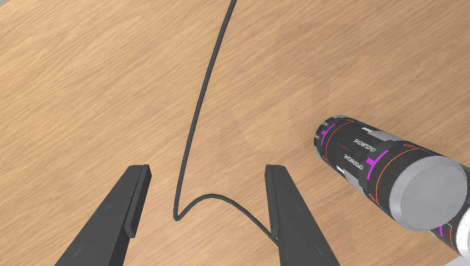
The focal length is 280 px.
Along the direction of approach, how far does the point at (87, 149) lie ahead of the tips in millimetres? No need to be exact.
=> 113 millimetres.
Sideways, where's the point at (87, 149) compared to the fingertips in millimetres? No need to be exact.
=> 132 millimetres to the left.
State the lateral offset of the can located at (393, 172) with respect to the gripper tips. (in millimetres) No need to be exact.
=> 114 millimetres to the right.
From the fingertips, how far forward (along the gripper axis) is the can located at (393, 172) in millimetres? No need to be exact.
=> 31 millimetres.
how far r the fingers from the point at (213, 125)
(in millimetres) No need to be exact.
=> 158 millimetres.
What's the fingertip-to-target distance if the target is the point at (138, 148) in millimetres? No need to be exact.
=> 175 millimetres.
